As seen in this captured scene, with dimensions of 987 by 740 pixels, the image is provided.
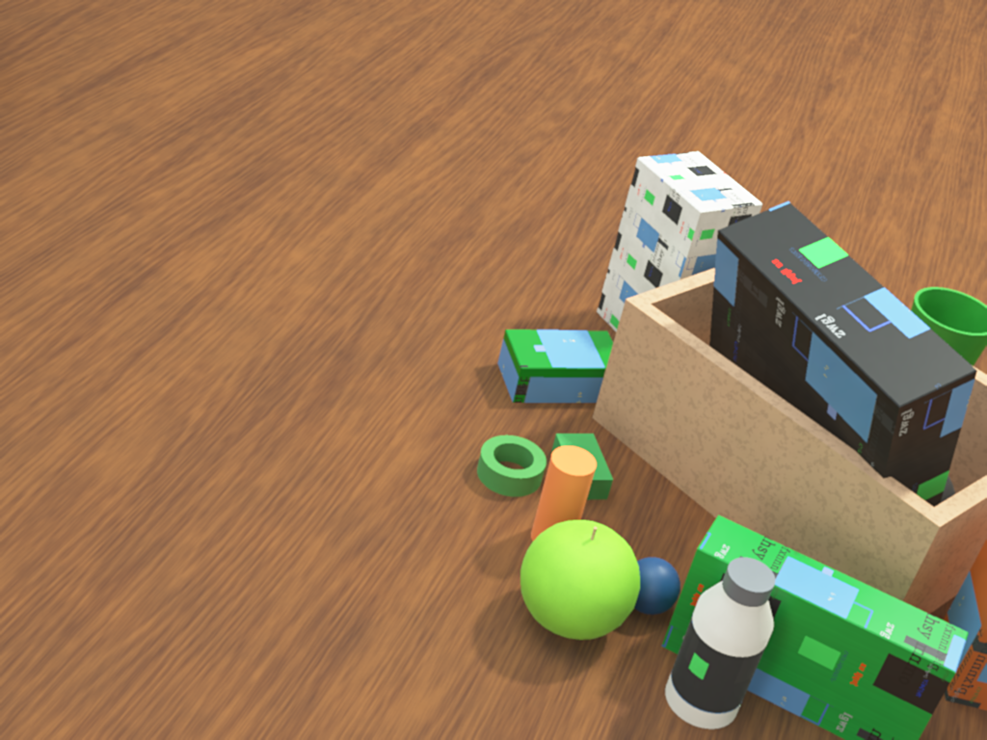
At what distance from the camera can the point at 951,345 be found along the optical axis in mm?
1153

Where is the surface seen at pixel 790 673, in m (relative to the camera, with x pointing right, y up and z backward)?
(0.195, -0.199, -0.882)

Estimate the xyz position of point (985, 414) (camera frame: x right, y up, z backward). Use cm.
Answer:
(38.8, -3.5, -105.8)

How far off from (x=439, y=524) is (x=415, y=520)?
0.057 ft

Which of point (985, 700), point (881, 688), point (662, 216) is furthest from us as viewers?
point (662, 216)

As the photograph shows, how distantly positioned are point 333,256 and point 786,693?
0.60 metres

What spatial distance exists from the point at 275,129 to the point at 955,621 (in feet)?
2.85

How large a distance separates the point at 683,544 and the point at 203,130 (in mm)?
714

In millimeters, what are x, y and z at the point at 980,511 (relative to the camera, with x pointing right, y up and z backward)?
(341, -99, -940)

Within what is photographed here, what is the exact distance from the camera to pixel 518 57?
68.15 inches

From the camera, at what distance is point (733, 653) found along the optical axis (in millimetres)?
833

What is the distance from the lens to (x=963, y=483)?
1.09m

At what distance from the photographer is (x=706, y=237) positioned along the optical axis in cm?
112.9

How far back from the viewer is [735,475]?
3.349 feet

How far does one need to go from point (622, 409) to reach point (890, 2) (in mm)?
1386

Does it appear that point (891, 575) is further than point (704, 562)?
Yes

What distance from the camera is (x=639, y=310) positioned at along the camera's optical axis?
1.05 m

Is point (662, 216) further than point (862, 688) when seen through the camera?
Yes

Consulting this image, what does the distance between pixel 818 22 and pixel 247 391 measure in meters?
1.32

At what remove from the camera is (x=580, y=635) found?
889 mm

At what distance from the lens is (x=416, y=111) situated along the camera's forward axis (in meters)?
1.55

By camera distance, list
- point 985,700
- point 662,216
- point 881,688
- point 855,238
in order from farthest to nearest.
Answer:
1. point 855,238
2. point 662,216
3. point 985,700
4. point 881,688

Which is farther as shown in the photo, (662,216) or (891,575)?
(662,216)
